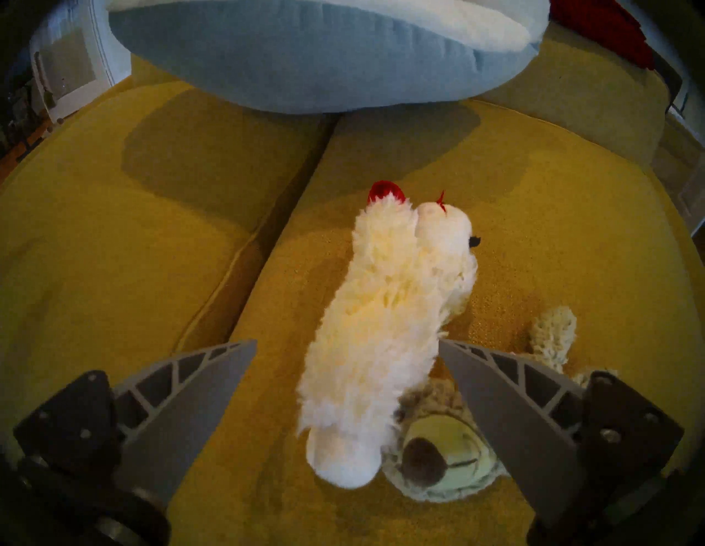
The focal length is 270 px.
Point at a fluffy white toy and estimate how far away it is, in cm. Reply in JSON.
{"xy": [382, 313], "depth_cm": 11.5}
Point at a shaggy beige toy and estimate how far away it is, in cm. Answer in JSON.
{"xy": [439, 457], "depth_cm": 9.2}
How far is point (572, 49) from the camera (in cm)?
32.9
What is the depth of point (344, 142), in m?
0.314
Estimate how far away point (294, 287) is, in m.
0.200
